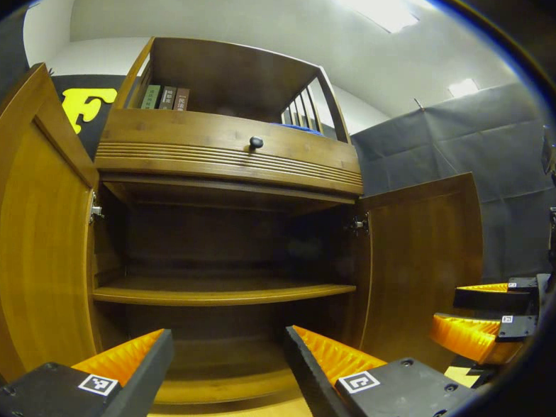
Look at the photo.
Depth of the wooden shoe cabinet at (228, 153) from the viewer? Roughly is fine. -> Approx. 39 centimetres
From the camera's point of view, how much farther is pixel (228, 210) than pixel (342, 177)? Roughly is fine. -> Approx. 24 centimetres
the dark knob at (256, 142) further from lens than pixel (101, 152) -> Yes
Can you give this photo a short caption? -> Robot gripper facing an open wooden cabinet
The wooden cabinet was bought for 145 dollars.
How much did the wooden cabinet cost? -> 145 dollars
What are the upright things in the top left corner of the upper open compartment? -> Books
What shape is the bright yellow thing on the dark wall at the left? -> Like a letter F
